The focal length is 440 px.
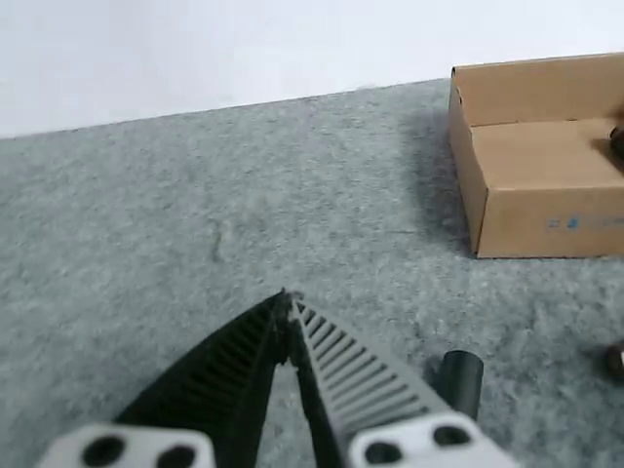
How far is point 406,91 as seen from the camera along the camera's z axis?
1.362 ft

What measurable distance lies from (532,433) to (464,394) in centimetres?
3.2

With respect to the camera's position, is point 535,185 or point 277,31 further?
point 277,31

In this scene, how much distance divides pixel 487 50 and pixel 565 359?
315 mm

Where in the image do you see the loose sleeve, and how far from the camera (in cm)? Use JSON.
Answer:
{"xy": [460, 381], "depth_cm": 18.7}

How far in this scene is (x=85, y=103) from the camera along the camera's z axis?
446mm

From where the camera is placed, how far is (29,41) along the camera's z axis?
402mm

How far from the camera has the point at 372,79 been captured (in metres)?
0.432

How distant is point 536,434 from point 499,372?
0.029 m

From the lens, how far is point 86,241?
1.037 ft

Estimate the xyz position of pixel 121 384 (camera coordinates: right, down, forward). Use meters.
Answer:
(-0.098, 0.076, 0.226)

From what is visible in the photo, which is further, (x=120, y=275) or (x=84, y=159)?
(x=84, y=159)

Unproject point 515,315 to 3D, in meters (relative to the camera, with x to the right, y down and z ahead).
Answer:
(0.102, 0.040, 0.223)

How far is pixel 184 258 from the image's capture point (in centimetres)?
28.9

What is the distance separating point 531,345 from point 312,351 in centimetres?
15.1

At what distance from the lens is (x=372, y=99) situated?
413 millimetres

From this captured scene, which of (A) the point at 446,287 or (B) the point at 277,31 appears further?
(B) the point at 277,31

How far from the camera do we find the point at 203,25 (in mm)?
395
